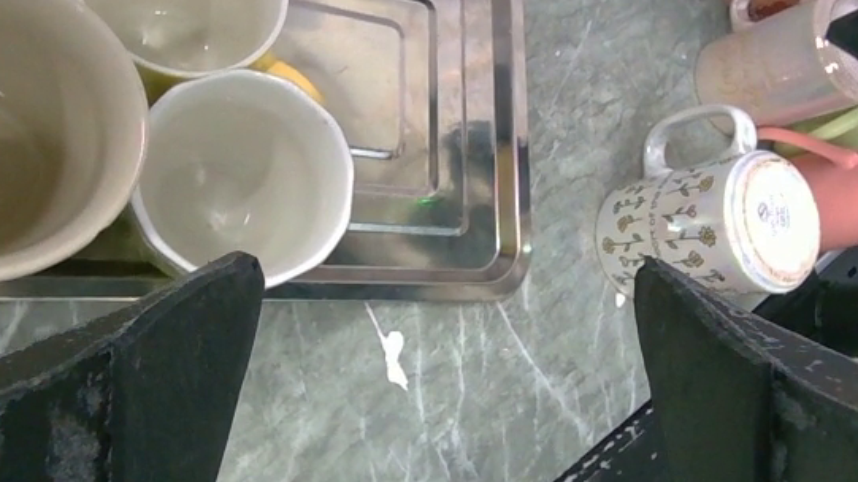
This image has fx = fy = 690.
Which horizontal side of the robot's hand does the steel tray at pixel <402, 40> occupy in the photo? left
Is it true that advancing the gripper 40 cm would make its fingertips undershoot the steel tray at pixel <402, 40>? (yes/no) no
